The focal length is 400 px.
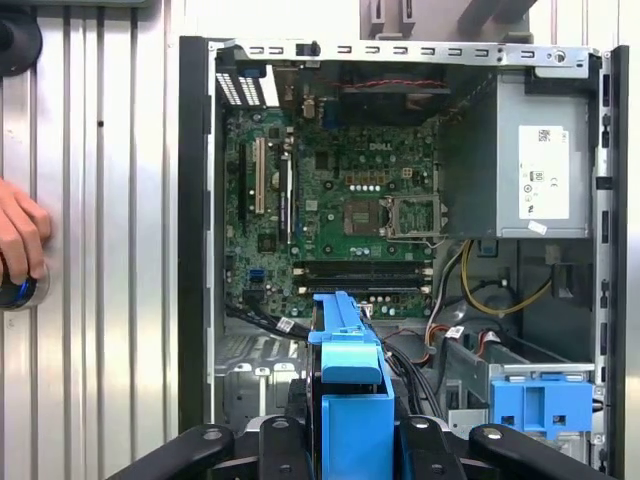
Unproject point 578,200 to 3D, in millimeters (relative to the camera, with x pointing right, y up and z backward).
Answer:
(218, 38, -329)

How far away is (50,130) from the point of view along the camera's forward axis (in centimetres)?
47.5

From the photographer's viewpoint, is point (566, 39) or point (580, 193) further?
point (566, 39)

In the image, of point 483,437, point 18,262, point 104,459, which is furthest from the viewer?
point 104,459

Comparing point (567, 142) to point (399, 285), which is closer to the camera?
point (567, 142)

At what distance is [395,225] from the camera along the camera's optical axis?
18.16 inches

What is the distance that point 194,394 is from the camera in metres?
0.31

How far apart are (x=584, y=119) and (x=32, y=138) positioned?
0.59 meters

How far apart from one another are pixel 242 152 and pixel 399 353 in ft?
0.92

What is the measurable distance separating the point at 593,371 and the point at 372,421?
11.83 inches

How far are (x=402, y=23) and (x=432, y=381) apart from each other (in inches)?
15.94

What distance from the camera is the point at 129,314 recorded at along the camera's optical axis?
0.48m

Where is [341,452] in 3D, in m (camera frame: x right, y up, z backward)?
(0.007, -0.060, -0.115)

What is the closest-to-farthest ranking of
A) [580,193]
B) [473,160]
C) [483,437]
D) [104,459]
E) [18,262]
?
1. [483,437]
2. [580,193]
3. [473,160]
4. [18,262]
5. [104,459]

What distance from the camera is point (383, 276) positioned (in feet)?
1.51

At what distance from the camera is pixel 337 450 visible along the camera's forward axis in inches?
4.54

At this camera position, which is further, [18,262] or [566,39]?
[566,39]

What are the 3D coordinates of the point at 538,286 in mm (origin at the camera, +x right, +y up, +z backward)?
(244, -45, -435)

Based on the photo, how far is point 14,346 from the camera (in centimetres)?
47.1

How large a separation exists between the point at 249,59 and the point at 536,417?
371 millimetres

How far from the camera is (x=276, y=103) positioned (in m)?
0.45

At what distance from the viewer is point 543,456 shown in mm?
98

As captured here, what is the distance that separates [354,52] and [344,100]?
0.04 m
